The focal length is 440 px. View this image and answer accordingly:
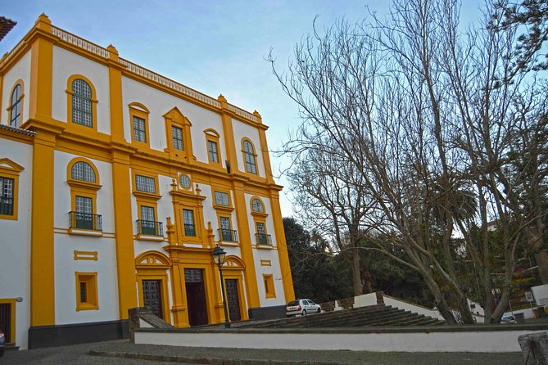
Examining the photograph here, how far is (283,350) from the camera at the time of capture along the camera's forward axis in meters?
9.62

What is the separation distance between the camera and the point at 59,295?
15.8 m

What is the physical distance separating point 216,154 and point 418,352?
19256mm

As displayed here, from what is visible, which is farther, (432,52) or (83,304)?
(83,304)

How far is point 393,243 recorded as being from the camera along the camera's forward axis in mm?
10773

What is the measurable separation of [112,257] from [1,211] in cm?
449

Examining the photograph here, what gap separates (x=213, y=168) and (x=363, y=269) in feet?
52.4

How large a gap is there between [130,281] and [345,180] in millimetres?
11694

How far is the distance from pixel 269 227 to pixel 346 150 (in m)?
17.6

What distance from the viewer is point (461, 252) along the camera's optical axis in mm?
12500

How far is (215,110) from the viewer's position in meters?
26.8

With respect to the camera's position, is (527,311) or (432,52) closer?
(432,52)

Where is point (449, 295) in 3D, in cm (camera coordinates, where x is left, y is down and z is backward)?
(-527, 338, -1312)

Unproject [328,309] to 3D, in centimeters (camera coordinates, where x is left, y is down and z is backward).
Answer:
(-342, 805, -2759)

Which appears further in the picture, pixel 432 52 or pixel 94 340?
pixel 94 340

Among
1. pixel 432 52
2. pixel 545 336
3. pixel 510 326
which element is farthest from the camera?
pixel 432 52

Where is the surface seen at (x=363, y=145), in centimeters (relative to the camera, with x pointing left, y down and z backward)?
(-204, -85, -1000)

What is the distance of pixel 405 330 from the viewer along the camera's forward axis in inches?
333

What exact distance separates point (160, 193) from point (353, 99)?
13.4 m

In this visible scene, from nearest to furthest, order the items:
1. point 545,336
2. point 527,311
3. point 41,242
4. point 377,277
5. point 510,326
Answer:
point 545,336 → point 510,326 → point 41,242 → point 527,311 → point 377,277

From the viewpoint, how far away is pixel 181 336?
468 inches

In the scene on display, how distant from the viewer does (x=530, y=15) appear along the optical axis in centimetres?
925

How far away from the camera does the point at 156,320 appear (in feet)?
44.2
